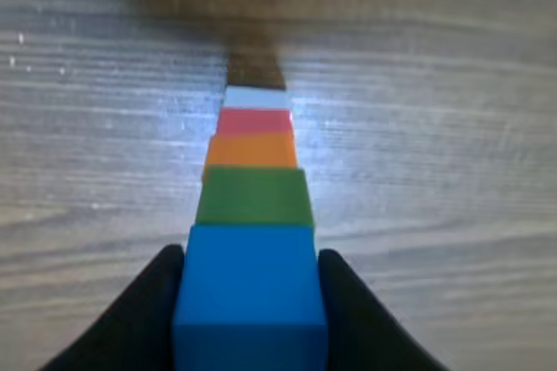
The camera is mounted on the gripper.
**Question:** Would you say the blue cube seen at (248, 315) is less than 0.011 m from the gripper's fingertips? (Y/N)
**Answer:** N

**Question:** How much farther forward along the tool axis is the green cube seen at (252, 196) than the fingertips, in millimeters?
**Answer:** Close to 16 mm.

